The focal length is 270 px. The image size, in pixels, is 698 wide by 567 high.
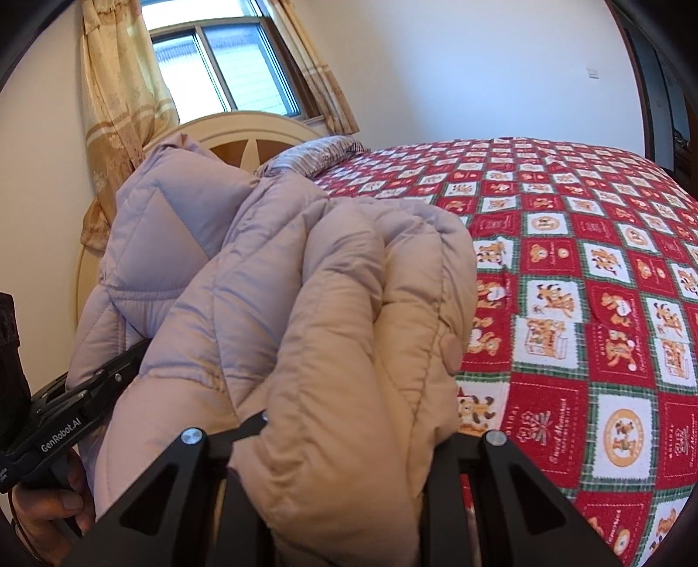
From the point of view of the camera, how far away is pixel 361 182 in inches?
32.61

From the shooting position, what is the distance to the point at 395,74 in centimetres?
146.7

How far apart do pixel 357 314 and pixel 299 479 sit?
52 mm

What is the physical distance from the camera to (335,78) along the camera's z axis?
149.0 centimetres

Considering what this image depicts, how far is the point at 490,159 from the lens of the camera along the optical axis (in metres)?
0.685

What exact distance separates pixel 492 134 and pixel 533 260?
6.036 ft

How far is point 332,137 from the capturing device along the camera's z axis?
4.253 ft

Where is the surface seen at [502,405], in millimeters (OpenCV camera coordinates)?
(137, 91, 184)

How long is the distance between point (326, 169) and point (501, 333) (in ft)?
4.070

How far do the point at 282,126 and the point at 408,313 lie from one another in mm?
1649

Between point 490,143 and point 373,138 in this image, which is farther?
point 373,138

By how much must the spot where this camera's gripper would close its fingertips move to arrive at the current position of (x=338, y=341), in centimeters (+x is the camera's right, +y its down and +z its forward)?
(-0.2, -2.4, -5.4)

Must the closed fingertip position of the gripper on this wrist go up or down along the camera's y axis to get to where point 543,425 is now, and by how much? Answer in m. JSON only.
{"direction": "down", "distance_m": 0.067}

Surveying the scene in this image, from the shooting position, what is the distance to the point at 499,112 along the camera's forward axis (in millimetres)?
1319

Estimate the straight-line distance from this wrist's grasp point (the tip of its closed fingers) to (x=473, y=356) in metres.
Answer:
0.169

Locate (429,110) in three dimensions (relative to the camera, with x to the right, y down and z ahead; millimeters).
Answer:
(671, -1417, 1575)

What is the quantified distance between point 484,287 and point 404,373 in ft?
0.907

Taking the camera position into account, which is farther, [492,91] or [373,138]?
[373,138]

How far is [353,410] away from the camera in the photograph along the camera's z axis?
0.200ft

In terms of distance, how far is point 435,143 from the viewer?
43.33 inches

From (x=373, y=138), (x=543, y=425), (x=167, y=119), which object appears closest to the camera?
(x=543, y=425)

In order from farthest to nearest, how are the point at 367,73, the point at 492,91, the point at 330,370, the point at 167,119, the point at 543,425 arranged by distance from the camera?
the point at 367,73
the point at 492,91
the point at 167,119
the point at 543,425
the point at 330,370

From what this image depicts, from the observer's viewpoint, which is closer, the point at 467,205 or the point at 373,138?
the point at 467,205

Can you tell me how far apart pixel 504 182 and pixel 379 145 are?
174.9cm

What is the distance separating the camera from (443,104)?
1495 mm

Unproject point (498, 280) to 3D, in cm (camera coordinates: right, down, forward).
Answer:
(20.3, -2.3, 30.0)

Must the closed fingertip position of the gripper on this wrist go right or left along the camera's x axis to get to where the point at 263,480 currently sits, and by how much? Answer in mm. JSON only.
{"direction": "left", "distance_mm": 19}
